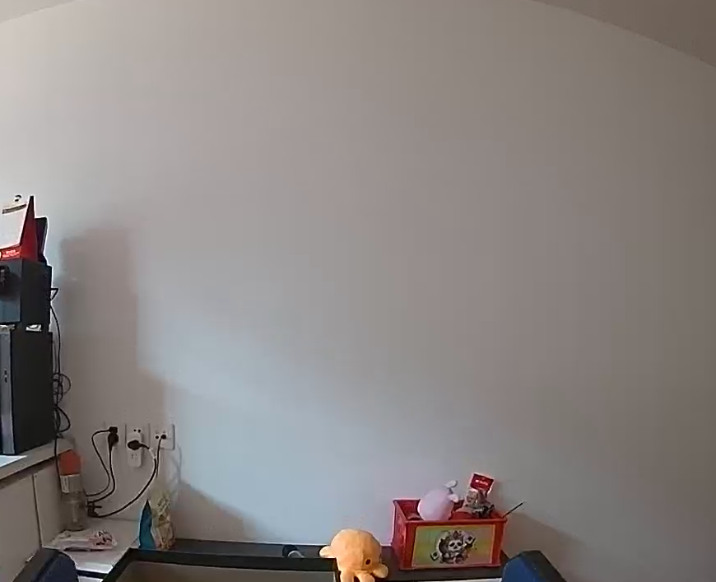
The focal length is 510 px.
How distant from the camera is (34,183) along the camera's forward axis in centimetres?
159.2

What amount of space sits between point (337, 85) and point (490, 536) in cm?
159.3

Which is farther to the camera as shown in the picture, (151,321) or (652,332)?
(652,332)

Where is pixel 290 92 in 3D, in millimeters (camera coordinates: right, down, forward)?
(-215, -728, 1733)

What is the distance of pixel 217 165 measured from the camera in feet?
5.449

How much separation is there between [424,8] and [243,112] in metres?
0.876

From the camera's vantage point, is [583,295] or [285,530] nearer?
[285,530]

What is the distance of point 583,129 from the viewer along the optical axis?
6.065 feet

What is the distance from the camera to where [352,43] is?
1793mm

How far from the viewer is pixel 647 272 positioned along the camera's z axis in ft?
5.874

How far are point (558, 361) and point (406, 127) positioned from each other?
967 mm

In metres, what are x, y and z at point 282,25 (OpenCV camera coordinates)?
(-0.246, -1.057, 1.779)

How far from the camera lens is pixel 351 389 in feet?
5.209

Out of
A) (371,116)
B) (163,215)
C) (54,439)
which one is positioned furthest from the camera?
(371,116)

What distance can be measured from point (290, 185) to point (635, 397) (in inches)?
57.70

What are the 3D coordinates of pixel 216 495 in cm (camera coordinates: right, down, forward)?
(-45.3, 64.8, 148.6)

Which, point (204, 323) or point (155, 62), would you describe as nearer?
point (204, 323)

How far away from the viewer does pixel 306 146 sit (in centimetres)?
170.4

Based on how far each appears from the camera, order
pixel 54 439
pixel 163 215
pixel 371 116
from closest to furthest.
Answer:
pixel 54 439 → pixel 163 215 → pixel 371 116

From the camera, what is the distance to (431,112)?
177.7 cm

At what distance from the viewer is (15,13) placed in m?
1.670

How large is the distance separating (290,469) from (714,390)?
179.3cm

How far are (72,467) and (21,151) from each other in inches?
48.44
